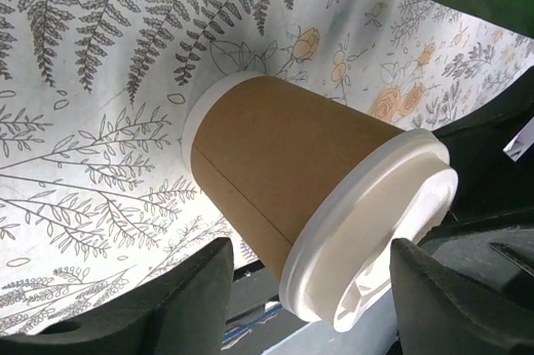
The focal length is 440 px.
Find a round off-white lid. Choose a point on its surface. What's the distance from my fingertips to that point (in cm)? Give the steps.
Where the fingertips would meet: at (312, 240), depth: about 14.9 cm
Round off-white lid: at (388, 202), depth: about 14.6 cm
Ahead = object depth - fingertip depth = 14.6 - 14.9 = -0.3 cm
Right of the fingertips: about 2.5 cm
Down from the fingertips: about -1.3 cm
Total distance = sqrt(ahead^2 + right^2 + down^2) = sqrt((-0.3)^2 + 2.5^2 + (-1.3)^2) = 2.8 cm
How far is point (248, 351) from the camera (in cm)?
37.7
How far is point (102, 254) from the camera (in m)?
0.20
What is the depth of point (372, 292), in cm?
17.8
